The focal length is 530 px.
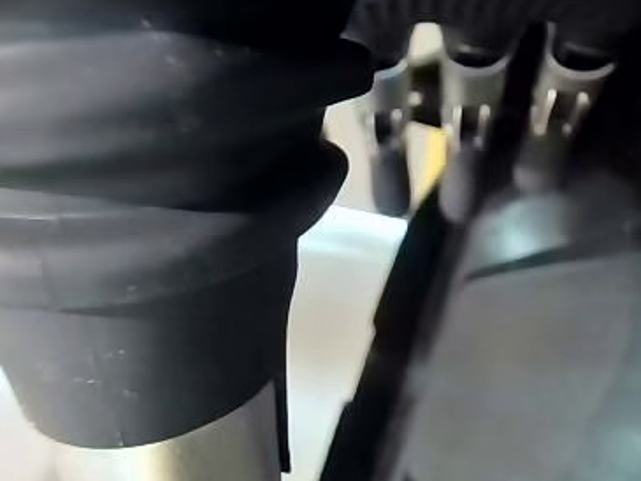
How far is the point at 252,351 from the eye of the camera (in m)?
0.076

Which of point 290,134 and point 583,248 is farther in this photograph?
point 583,248

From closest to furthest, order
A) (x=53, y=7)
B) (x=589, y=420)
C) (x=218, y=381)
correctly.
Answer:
(x=53, y=7) < (x=218, y=381) < (x=589, y=420)

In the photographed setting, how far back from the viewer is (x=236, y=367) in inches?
2.97

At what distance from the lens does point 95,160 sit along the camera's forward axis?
0.055m

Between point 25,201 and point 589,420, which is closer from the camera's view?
point 25,201

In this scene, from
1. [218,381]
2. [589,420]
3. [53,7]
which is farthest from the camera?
[589,420]

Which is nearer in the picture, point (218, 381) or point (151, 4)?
point (151, 4)

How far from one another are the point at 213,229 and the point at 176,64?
0.73 inches

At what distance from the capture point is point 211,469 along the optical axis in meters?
0.081

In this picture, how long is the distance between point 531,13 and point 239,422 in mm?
76

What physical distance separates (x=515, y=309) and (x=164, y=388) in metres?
0.102

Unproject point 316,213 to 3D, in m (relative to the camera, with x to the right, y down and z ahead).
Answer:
(0.000, -0.004, 0.070)

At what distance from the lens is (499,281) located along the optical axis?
0.487 feet

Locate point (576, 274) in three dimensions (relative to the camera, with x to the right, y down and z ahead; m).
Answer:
(0.066, 0.009, 0.129)

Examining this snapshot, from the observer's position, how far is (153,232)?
0.200 ft

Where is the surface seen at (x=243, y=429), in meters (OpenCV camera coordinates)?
(-0.011, 0.028, 0.081)

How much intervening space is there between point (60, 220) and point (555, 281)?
11.6cm

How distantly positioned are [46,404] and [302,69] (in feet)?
0.181

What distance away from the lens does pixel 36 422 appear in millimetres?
80

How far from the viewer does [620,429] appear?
0.376 feet

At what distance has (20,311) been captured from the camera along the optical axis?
68 mm
